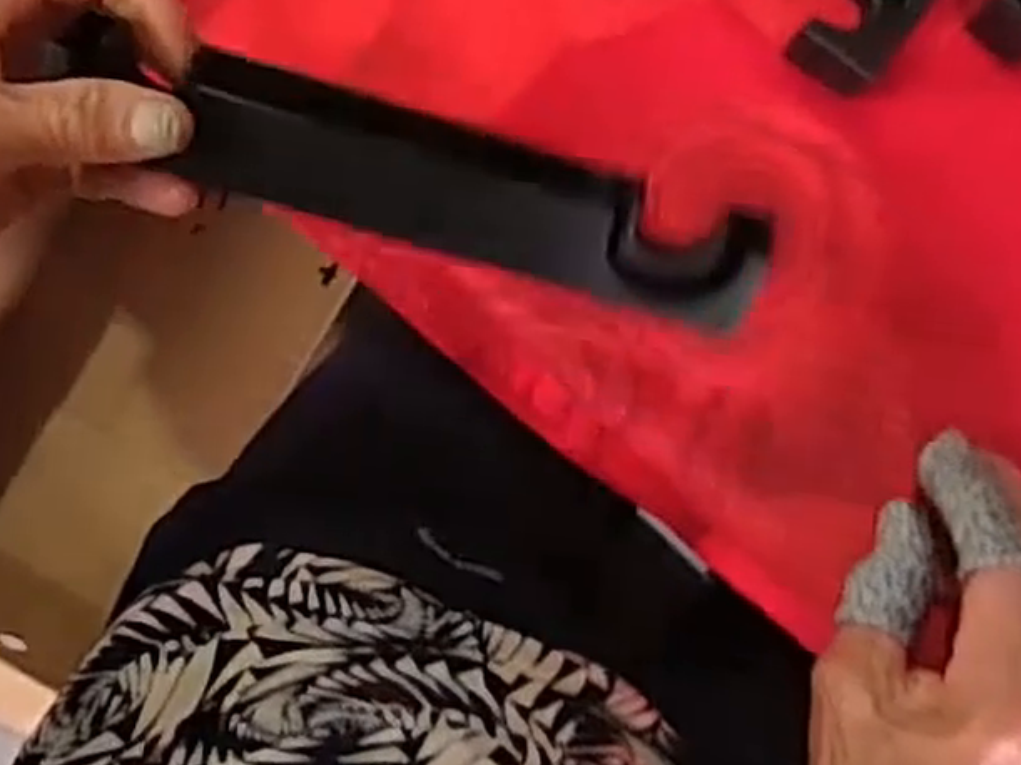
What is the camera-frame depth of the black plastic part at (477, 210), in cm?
31.5
